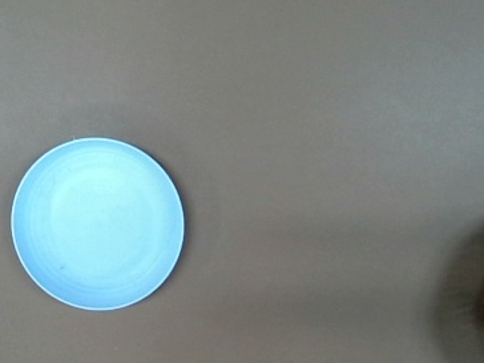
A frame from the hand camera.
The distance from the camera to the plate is 23.9 in.
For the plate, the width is 7.9 in.
